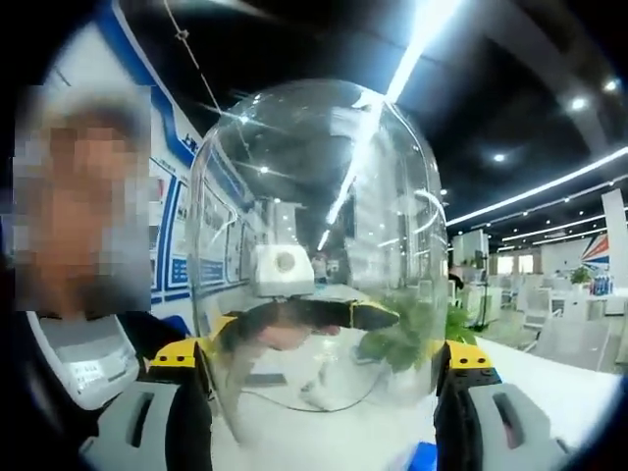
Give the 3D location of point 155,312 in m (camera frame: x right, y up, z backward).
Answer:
(-1.417, -0.618, -1.285)

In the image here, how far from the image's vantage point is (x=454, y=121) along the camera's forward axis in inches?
65.05

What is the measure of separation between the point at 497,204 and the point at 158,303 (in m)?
5.273

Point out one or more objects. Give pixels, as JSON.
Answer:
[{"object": "dome", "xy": [319, 225]}]

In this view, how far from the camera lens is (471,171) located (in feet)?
7.711

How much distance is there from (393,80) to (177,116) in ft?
6.481

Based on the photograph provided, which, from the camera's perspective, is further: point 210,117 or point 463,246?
point 463,246

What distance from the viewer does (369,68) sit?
137.2cm

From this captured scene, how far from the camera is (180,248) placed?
1759 millimetres

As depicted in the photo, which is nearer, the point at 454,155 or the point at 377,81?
the point at 377,81

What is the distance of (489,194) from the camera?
2.701 meters

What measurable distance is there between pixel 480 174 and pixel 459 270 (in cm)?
216.3

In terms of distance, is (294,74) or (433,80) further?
(294,74)

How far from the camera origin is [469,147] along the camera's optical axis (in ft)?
6.370

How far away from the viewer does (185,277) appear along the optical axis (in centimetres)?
186.0

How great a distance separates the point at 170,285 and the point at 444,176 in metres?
3.818

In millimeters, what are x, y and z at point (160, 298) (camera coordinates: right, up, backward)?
(-1423, -517, -1389)

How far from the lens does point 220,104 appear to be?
1831 mm
